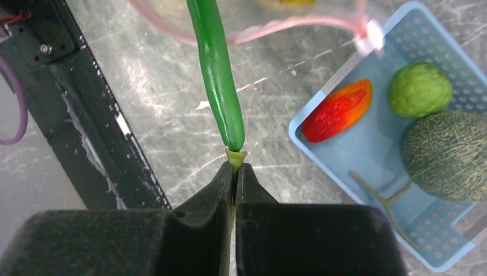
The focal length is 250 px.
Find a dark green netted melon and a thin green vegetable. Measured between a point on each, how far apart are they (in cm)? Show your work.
Dark green netted melon: at (443, 146), depth ≈ 28.9 cm
Thin green vegetable: at (210, 22), depth ≈ 13.8 cm
Offset across the image ≈ 26.1 cm
Depth offset = 28.9 − 13.8 = 15.1 cm
Total distance = √(offset across the image² + depth offset²) = √(26.1² + 15.1²) = 30.2 cm
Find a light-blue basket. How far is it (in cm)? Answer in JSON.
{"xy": [360, 150], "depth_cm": 38.4}
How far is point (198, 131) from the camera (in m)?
0.38
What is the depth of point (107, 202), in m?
0.38
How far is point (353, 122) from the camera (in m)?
0.34
